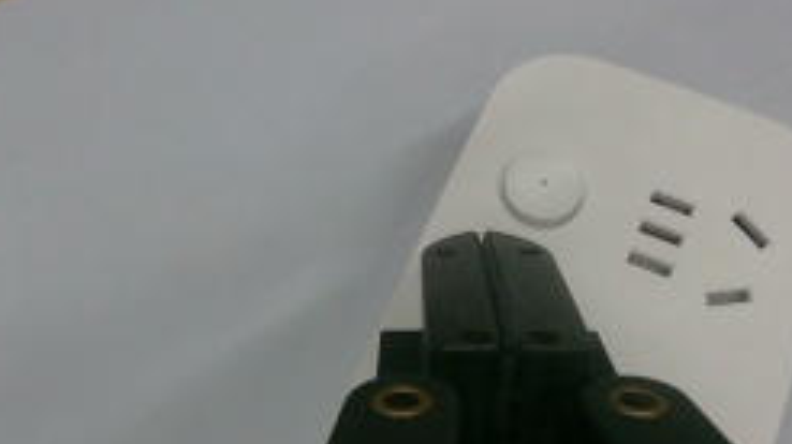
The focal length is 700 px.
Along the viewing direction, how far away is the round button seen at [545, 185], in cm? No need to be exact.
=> About 13 cm.
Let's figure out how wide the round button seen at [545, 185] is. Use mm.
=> About 14 mm.
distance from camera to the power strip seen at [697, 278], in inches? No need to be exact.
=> About 5 in.
